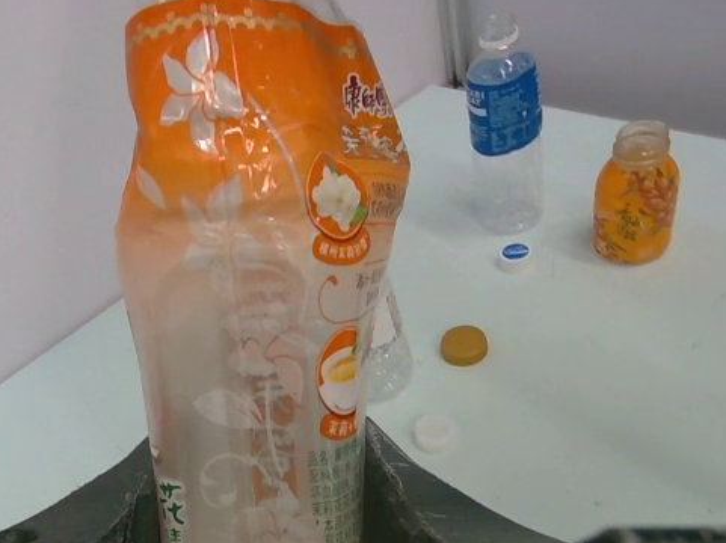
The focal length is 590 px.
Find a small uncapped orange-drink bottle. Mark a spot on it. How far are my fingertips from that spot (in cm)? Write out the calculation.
Where the fingertips would meet: pixel (273, 429), depth: about 14.9 cm
Small uncapped orange-drink bottle: pixel (636, 192), depth: about 48.1 cm
Ahead = object depth - fingertip depth = 48.1 - 14.9 = 33.2 cm
Right of the fingertips: about 29.4 cm
Down from the fingertips: about -15.5 cm
Straight-line distance = sqrt(ahead^2 + right^2 + down^2) = sqrt(33.2^2 + 29.4^2 + (-15.5)^2) = 47.0 cm
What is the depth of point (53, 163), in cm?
64.8
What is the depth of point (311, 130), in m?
0.09
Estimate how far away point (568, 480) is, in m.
0.42
